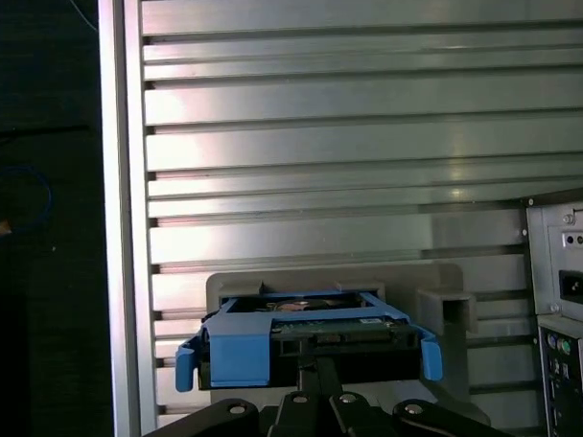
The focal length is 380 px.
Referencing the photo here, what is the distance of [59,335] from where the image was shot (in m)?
1.095

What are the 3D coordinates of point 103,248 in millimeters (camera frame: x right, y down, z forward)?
(-552, 88, 1108)

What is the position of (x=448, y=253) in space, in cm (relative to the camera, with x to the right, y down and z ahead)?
(13.6, 3.0, 32.7)

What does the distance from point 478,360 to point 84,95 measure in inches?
48.70

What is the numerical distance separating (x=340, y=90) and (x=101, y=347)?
42.58 inches

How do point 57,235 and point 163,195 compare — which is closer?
point 163,195

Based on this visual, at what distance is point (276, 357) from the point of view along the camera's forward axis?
0.168 meters

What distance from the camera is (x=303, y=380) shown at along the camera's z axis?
0.131 metres

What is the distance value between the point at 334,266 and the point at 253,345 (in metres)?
0.170

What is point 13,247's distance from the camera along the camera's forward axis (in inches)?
43.83

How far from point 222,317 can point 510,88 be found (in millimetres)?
316

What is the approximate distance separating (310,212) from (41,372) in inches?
45.39

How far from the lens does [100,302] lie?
1.100 m

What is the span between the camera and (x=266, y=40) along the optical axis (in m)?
0.332

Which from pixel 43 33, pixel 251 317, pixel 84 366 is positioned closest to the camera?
pixel 251 317

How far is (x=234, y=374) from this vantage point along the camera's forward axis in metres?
0.163

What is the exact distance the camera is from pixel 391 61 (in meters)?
0.333

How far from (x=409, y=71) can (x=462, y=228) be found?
146 millimetres

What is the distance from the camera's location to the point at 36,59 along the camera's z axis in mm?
1157

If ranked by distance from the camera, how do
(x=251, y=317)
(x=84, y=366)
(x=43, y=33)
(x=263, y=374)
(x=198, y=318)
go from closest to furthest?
(x=263, y=374), (x=251, y=317), (x=198, y=318), (x=84, y=366), (x=43, y=33)

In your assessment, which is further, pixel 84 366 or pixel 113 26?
pixel 84 366

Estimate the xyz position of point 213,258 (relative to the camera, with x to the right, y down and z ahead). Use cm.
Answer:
(-6.7, 3.4, 32.4)
